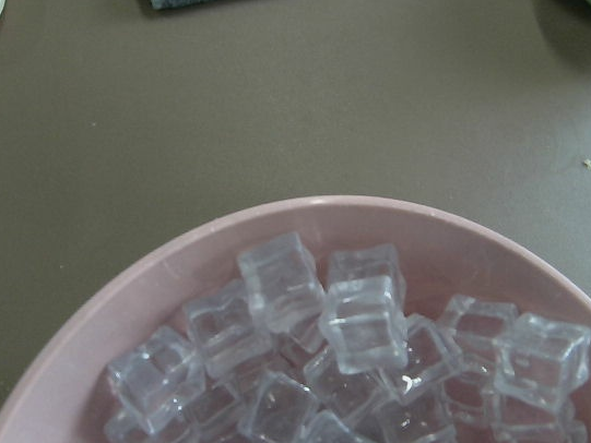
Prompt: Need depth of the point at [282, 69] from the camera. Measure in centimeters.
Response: About 29.4 cm from the camera.

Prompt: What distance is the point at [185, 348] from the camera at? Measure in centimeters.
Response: Roughly 16.7 cm.

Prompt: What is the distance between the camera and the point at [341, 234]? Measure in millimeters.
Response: The point at [341, 234] sits about 170 mm away.

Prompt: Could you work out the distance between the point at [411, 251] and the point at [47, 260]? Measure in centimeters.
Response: approx 16.8 cm

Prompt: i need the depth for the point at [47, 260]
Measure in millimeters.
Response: It's roughly 237 mm from the lens.

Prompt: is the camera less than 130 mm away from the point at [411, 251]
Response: No.

